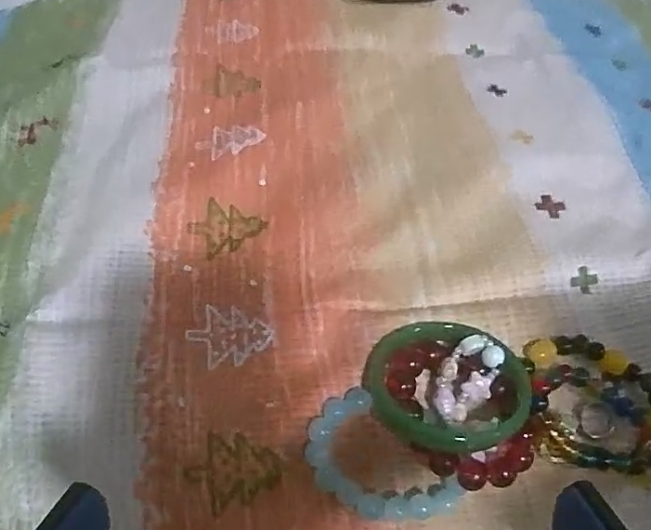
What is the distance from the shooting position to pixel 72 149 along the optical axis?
34.1cm

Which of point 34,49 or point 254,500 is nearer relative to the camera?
point 254,500

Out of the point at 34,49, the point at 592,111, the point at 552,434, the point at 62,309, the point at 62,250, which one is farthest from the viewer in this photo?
the point at 34,49

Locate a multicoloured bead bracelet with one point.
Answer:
[614,404]

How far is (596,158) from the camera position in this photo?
13.88 inches

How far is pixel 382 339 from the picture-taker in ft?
0.862

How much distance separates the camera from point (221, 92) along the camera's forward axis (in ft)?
1.223

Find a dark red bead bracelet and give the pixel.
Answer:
(493,464)

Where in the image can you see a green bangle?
(446, 392)

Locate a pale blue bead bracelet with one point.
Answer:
(367, 478)

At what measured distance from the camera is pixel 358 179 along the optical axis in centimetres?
32.9

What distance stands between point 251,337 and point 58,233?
133mm

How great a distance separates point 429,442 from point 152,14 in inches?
16.01

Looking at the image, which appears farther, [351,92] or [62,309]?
[351,92]

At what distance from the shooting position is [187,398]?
242 mm

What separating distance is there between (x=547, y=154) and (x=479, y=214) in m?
0.081

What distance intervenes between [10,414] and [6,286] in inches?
3.04

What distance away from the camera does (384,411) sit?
0.237 metres

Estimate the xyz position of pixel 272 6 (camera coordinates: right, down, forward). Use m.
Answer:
(-0.044, -0.218, 0.445)

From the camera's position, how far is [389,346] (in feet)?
0.853

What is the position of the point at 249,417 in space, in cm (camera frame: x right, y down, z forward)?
(-3.3, 6.6, 24.0)
